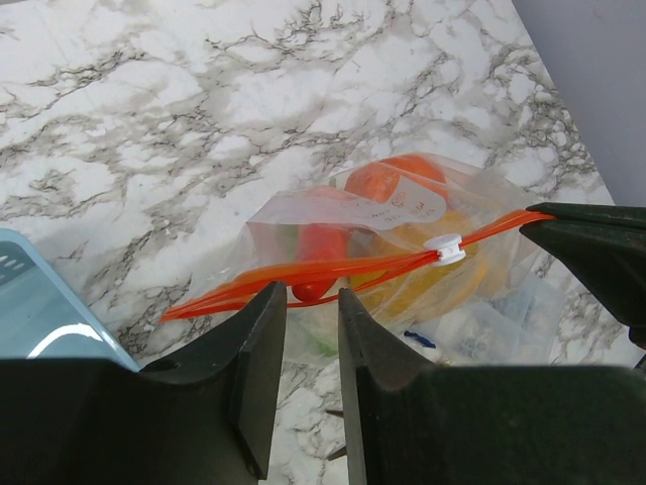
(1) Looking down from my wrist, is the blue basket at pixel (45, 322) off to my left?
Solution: Yes
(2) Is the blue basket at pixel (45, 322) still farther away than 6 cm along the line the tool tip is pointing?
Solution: Yes
